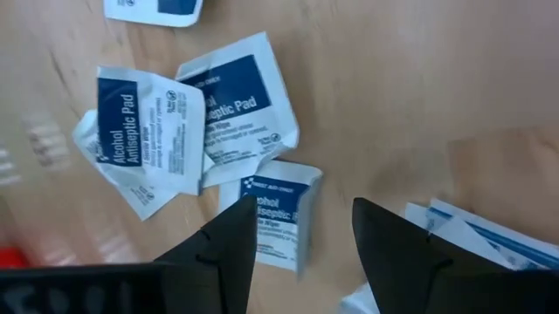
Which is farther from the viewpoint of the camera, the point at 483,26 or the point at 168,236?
the point at 168,236

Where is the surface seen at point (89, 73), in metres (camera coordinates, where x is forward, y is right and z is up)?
(0.119, -0.082, 0.037)

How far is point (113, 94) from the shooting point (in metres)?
0.107

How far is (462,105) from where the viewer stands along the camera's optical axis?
0.098m

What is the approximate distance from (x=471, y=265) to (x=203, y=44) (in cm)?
10.8

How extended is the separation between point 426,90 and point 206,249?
0.088m

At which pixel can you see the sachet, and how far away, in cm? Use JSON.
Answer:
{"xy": [240, 104], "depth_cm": 10.5}

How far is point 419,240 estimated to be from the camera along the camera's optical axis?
0.071 metres

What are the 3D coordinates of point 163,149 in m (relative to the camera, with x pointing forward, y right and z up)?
(0.118, -0.049, 0.004)

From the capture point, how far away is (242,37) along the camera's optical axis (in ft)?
0.344

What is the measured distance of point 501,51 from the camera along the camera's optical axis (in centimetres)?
9.2

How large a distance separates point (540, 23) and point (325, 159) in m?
0.080

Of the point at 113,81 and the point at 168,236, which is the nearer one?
the point at 113,81

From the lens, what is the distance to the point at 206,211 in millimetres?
128

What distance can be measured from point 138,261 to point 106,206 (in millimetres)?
32

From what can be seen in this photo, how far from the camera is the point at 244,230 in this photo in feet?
0.268

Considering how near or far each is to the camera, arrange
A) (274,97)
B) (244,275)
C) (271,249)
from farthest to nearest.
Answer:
(271,249), (274,97), (244,275)

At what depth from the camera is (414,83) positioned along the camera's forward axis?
9.9 centimetres
